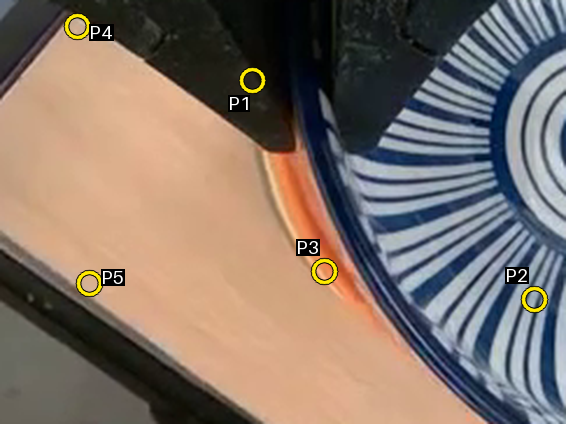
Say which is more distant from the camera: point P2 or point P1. point P2
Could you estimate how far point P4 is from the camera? 252 mm
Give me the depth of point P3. 254 mm
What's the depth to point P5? 256 mm
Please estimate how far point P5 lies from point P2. 171 mm
